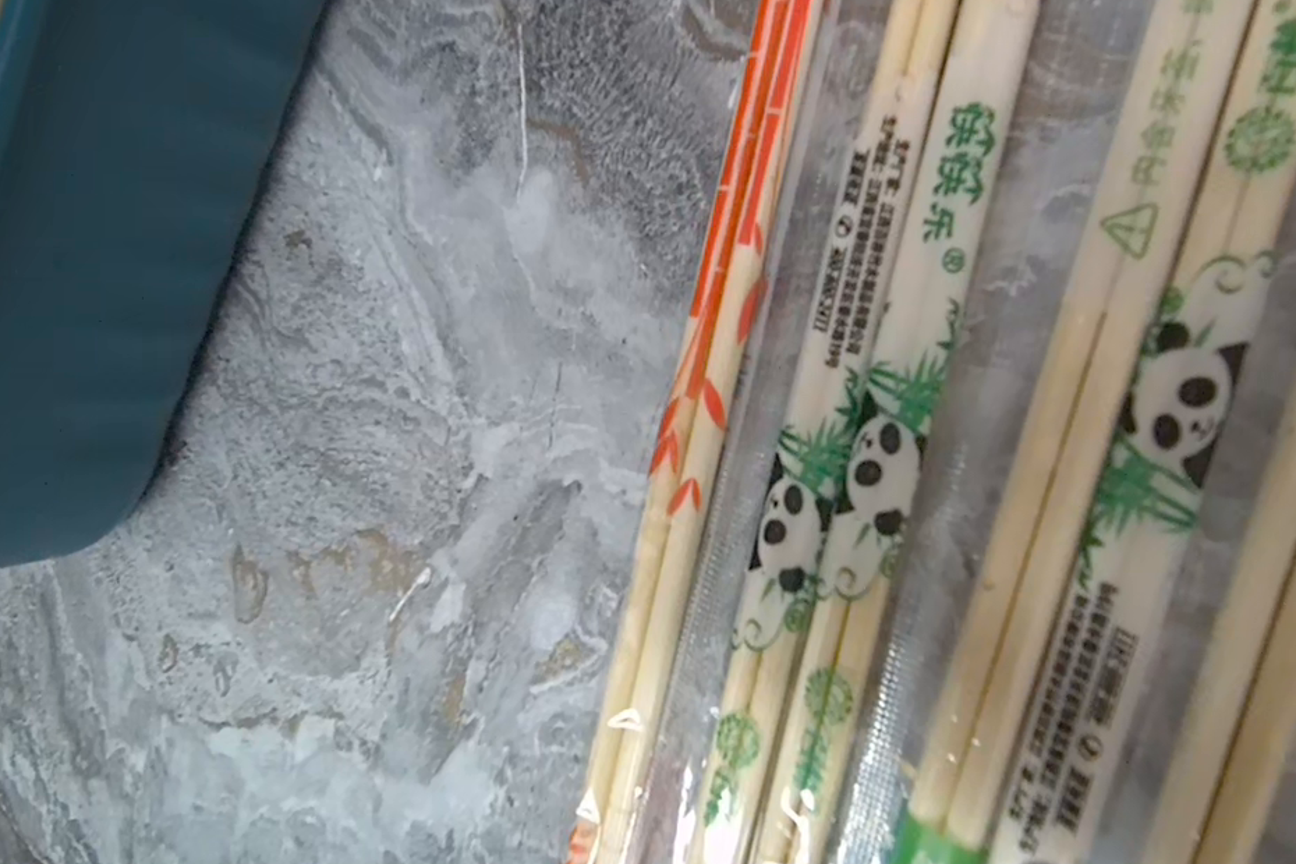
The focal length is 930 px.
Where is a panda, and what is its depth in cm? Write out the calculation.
Pixel: (884, 449)
Edges: (848, 597), (897, 420)
Size in the image = √((897 - 848)² + (597 - 420)²) = 184 px
Physical size ≈ 2.6 cm
Distance from the camera = focal length × physical size / size in the image = 930 × 2.6 / 184 = 13.1 cm
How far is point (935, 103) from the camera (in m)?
0.14
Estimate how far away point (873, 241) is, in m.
0.14
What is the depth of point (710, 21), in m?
0.17
